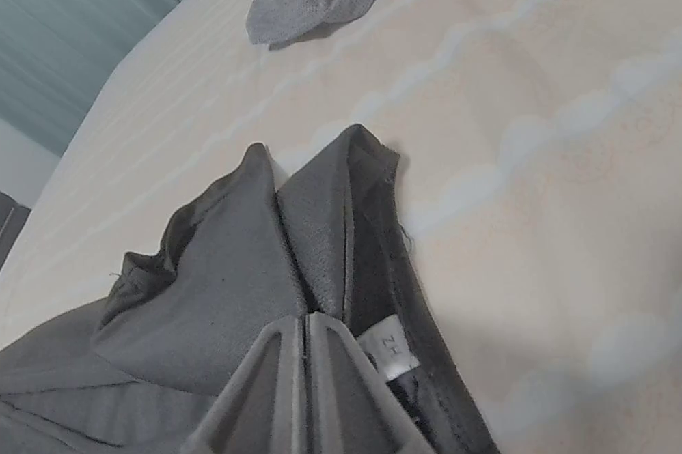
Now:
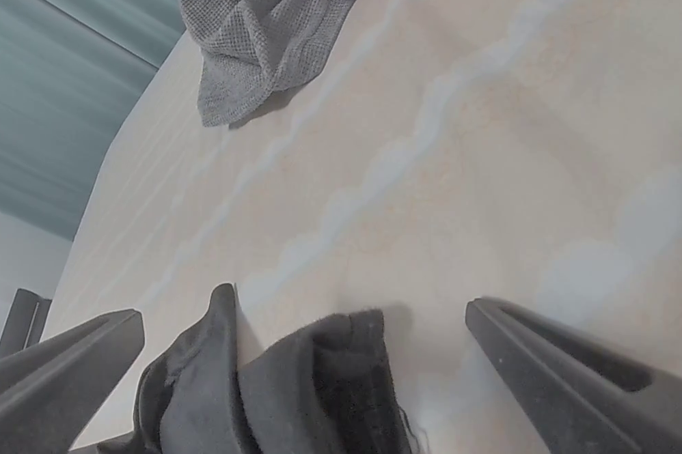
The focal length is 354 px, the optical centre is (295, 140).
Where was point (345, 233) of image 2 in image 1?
[371, 118]
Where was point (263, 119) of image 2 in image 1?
[306, 43]
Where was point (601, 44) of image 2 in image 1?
[570, 23]
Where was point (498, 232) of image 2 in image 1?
[481, 117]
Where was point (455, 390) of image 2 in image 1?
[441, 207]
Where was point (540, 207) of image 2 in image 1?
[510, 105]
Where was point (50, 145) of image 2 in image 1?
[56, 54]
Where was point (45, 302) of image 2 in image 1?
[22, 208]
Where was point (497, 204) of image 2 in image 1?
[483, 102]
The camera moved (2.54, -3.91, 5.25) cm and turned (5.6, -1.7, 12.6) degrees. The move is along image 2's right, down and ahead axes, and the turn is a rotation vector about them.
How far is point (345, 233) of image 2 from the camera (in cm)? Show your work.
Same point in image 1: (371, 118)
Lens distortion: small
Without the rotation = (371, 118) rotated by (-5.6, 1.7, -12.6) degrees = (379, 135)
Shift in y = 135 - 233 = -98 px
Pixels from centre = 135 - 140 = -5 px
Depth = (focal length × move down - pixels from centre × move ahead) / shift = (354 × (-3.91) - (-5) × 5.25) / (-98) = (-1384.14 - (-26.25)) / (-98) = -1357.89 / (-98) = 13.9 cm
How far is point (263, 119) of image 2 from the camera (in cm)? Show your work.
Same point in image 1: (306, 43)
Lens distortion: small
Without the rotation = (306, 43) rotated by (-5.6, 1.7, -12.6) degrees = (299, 78)
Shift in y = 78 - 119 = -41 px
Pixels from centre = 78 - 140 = -62 px
Depth = (focal length × move down - pixels from centre × move ahead) / shift = (354 × (-3.91) - (-62) × 5.25) / (-41) = (-1384.14 - (-325.5)) / (-41) = -1058.64 / (-41) = 25.8 cm
